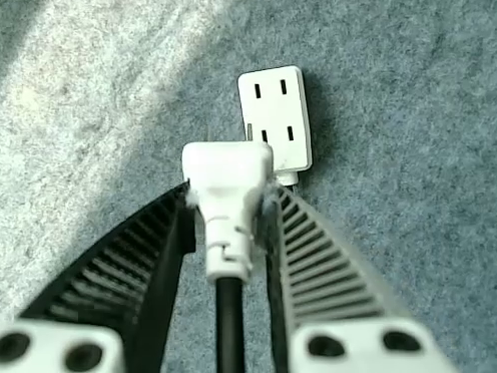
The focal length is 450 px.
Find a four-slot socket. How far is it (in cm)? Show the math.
Pixel: (275, 117)
Edge pixels: (246, 131), (308, 122)
Size in pixels = √((308 - 246)² + (131 - 122)²) = 63 px
True size ≈ 2.9 cm
Distance from the camera = focal length · true size / size in pixels = 450 · 2.9 / 63 = 20.7 cm
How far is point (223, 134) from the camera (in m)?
0.234
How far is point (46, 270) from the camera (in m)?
0.258
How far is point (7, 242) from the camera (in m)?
0.260
